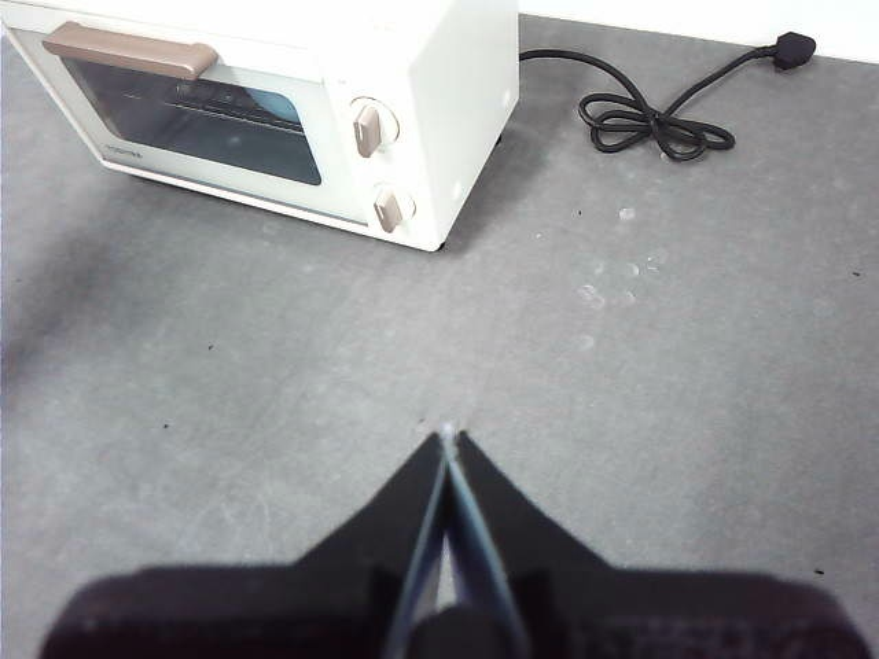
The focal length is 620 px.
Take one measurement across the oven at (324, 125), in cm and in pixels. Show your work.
Real size ≈ 38.9 cm
Edge pixels: (72, 125), (504, 125)
Size in pixels = 504 - 72 = 432 px
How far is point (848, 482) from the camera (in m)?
0.410
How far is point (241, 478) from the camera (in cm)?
44.8
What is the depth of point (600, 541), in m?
0.403
